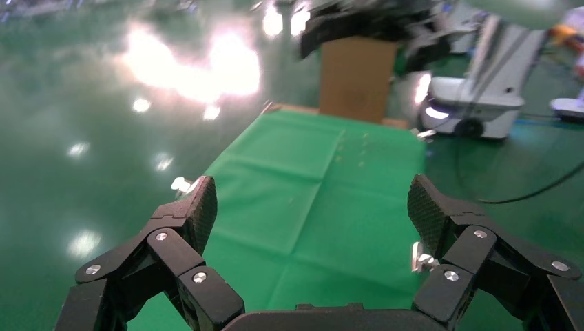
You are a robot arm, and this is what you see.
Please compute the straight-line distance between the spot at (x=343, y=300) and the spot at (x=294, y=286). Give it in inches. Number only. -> 3.9
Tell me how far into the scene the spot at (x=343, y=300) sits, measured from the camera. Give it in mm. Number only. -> 580
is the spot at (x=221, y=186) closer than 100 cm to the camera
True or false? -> true
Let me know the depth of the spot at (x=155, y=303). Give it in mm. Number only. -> 553
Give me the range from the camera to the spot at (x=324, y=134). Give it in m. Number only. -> 1.040
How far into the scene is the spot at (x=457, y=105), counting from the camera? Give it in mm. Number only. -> 2317
